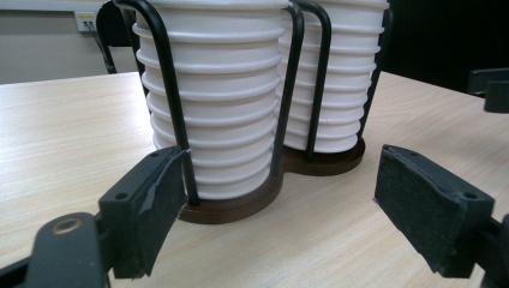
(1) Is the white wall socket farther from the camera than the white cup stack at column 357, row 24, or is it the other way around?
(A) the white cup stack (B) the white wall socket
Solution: (B) the white wall socket
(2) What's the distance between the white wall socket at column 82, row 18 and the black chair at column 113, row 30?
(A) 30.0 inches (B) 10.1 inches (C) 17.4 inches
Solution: (C) 17.4 inches
